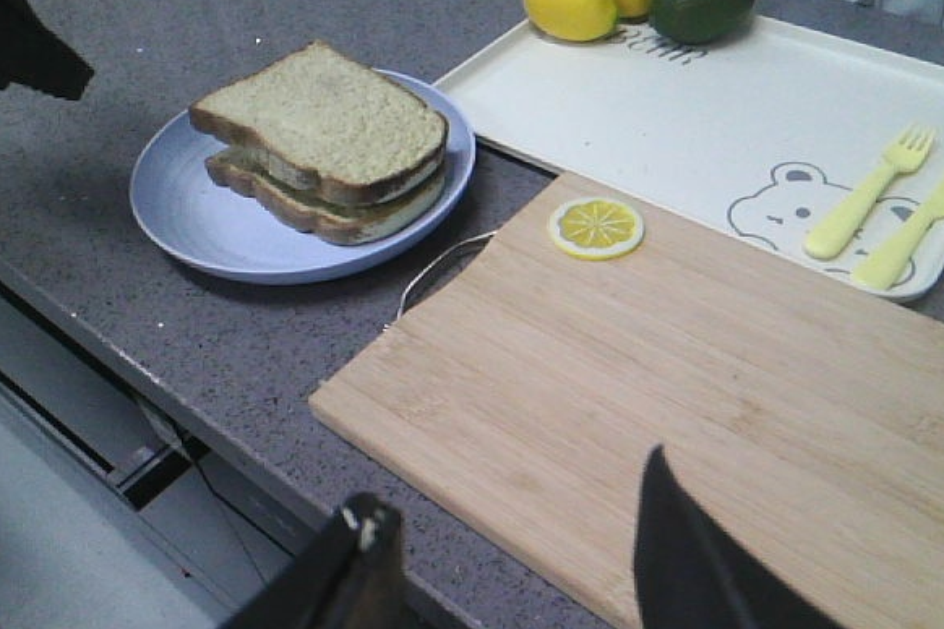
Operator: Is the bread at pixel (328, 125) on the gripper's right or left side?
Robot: Should be left.
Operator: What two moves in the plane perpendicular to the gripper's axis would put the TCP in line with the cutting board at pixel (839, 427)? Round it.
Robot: It's 16 cm to the right and 11 cm down.
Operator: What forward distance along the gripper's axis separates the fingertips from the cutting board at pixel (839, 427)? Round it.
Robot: Still 25 cm.
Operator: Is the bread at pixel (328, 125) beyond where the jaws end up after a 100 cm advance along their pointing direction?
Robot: No
